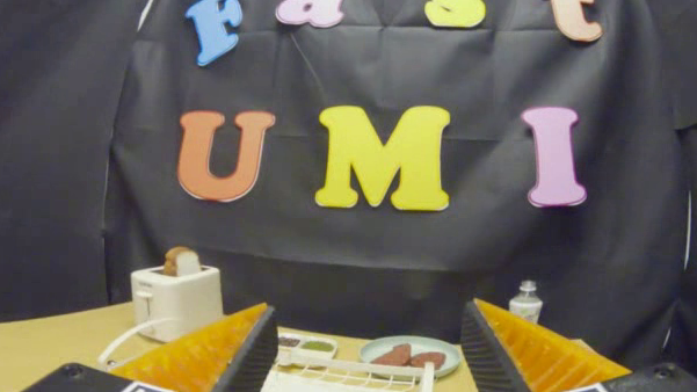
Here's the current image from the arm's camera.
Which object has the greater depth, the point at 92,266 or the small dish at 307,345?
Answer:
The point at 92,266.
Find a small bottle. Give the pixel, then the depth in inches.
Answer:
525,302, 22.9 in
Give the depth of the point at 619,164 relative to the camera. Measure in inches.
Answer:
32.6 in.
Please tell me whether the white toaster or the point at 365,332 is farther from the camera.
Answer:
The point at 365,332.
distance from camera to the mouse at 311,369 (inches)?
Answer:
I don't see the mouse anywhere in the frame.
